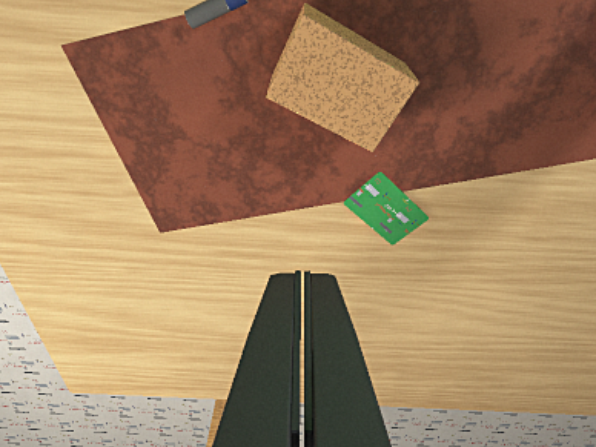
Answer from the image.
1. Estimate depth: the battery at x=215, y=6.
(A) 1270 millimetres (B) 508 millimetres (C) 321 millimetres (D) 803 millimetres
(C)
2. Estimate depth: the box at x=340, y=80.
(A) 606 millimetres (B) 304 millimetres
(B)
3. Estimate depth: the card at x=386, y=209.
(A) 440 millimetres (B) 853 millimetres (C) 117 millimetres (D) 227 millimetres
(A)
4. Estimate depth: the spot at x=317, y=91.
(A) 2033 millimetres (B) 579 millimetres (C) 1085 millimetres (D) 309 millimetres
(D)
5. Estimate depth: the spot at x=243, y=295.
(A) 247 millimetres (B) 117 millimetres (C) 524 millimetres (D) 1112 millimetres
(C)
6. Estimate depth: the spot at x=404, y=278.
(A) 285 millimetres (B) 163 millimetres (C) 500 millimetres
(C)
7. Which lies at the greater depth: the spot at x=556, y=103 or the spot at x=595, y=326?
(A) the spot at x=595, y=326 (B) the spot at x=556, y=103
(A)
